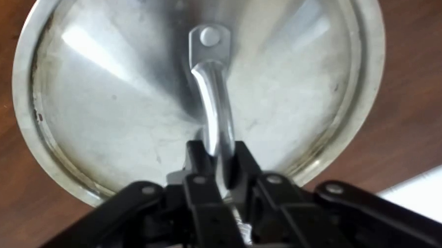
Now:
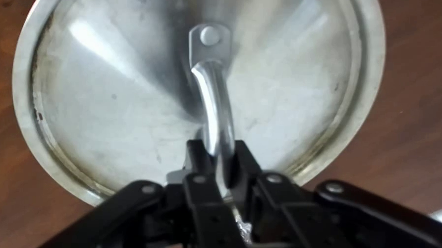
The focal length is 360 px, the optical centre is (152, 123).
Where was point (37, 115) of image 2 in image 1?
moved
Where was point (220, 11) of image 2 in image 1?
moved
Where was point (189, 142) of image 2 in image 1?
moved
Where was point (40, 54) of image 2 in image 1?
moved
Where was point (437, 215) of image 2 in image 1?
[398, 187]
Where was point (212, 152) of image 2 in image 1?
moved
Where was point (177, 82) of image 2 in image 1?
moved
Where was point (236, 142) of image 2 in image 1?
moved
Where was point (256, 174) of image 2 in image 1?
on the gripper
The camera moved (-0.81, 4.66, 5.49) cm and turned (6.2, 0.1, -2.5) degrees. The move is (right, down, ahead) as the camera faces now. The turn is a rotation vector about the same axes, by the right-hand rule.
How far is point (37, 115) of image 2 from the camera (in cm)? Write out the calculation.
In image 1: it moved, so can't triangulate
Estimated depth ~ 18.6 cm
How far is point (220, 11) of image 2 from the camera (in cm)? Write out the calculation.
In image 1: it moved, so can't triangulate
Estimated depth ~ 16.1 cm
